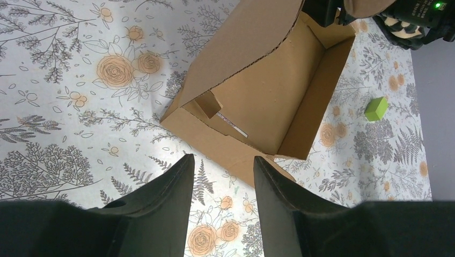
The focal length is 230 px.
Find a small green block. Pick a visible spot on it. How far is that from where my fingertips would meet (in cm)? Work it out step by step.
Where the fingertips would meet: at (225, 160), depth ≈ 14.9 cm
Small green block: at (376, 108), depth ≈ 47.7 cm
Ahead = object depth - fingertip depth = 47.7 - 14.9 = 32.8 cm
Right of the fingertips ≈ 31.2 cm
Down from the fingertips ≈ -6.6 cm
Total distance = √(ahead² + right² + down²) = √(32.8² + 31.2² + (-6.6)²) = 45.7 cm
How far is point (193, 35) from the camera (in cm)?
32.3
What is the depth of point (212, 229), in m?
0.305
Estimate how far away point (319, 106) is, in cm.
35.9
